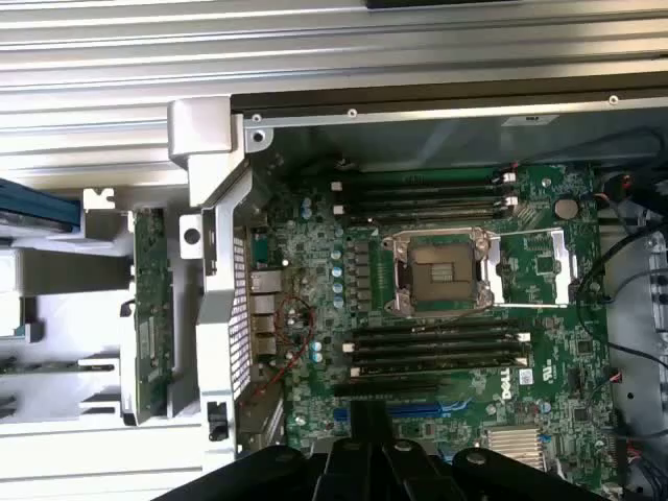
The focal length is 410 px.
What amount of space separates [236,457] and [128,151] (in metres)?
0.305

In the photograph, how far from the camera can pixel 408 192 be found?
1.185 ft

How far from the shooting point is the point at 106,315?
373 millimetres

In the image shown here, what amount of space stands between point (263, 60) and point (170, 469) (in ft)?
1.283

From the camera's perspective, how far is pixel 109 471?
372 mm

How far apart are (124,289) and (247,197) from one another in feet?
0.672

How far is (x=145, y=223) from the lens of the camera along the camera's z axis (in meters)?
0.311

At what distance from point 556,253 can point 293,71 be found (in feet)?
0.925

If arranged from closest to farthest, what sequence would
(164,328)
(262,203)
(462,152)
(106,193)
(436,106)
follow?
(436,106)
(106,193)
(262,203)
(462,152)
(164,328)

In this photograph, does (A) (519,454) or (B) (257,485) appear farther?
(A) (519,454)

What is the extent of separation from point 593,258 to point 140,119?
435 millimetres

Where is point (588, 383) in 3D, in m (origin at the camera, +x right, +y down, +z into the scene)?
(0.223, 0.112, 0.355)

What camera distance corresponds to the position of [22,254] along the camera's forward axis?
9.28 inches

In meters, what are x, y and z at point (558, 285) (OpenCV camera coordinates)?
(0.173, 0.023, 0.313)

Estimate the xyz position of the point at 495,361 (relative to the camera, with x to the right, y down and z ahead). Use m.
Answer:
(0.138, 0.090, 0.347)

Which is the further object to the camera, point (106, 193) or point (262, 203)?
point (262, 203)

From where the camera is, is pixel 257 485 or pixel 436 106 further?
pixel 436 106

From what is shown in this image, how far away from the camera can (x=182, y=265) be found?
1.236 ft

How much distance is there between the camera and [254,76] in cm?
38.9

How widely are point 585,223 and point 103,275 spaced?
0.415 meters

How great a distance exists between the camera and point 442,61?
389 millimetres

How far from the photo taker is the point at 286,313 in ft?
1.167

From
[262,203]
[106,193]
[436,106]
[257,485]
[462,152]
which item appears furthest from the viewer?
[462,152]
